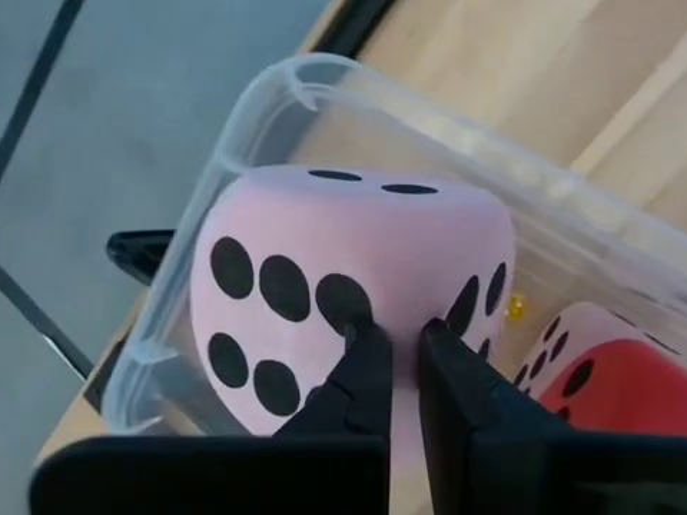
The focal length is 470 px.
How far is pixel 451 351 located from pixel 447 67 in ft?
0.78

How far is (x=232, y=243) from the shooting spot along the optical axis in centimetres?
12.8

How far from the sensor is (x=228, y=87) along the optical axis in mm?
1288

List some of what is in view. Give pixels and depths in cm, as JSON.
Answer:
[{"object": "pale pink die", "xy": [348, 309], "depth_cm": 11.0}]

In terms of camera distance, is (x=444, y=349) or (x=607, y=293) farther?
(x=607, y=293)

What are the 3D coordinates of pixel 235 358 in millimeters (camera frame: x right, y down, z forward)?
(-32, 30, 137)

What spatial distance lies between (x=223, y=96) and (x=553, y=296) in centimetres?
121.5

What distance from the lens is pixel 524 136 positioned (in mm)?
270

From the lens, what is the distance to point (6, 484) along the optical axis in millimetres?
1683

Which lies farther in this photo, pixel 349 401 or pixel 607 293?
pixel 607 293

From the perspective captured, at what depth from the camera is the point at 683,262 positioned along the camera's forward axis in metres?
0.25

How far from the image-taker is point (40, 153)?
4.981 ft

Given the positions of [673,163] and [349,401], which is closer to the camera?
[349,401]

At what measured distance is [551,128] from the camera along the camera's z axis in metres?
0.27

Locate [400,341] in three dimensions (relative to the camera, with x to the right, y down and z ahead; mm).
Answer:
(11, 17, 94)

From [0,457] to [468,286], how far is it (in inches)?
85.08

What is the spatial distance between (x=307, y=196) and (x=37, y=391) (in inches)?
73.96

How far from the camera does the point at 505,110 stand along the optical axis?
272 millimetres
